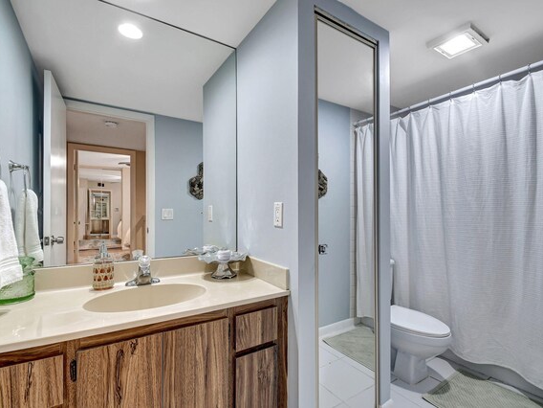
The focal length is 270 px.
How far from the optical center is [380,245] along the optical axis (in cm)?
158

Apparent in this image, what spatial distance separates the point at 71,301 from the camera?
1113 mm

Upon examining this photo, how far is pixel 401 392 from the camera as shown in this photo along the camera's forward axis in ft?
5.88

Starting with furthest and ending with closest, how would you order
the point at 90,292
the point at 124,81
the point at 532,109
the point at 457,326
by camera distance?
1. the point at 457,326
2. the point at 532,109
3. the point at 124,81
4. the point at 90,292

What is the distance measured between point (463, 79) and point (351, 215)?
1678 mm

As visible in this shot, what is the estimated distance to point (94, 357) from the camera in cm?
86

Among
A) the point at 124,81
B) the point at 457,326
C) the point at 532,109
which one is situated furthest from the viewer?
the point at 457,326

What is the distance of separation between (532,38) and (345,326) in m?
2.14

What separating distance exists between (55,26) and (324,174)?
59.2 inches

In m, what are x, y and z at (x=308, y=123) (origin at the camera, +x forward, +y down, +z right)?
(1.27, -0.39, 0.18)

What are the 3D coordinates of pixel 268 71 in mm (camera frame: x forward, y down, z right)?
(1439, -716, -19)

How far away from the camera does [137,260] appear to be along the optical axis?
1433 millimetres

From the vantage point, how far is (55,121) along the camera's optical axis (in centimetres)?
131

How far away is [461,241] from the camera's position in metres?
2.06

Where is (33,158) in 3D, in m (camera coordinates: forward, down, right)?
(1.24, -0.21, -1.10)

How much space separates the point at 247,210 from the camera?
5.29 feet

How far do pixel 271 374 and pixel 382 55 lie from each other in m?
1.85

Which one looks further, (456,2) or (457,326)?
(457,326)

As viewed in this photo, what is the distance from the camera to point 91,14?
4.33 feet

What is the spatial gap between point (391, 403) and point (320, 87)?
1.87 m

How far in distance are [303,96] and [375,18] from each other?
2.44 feet

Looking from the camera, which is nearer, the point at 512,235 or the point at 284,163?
the point at 284,163

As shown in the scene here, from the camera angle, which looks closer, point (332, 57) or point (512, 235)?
point (332, 57)
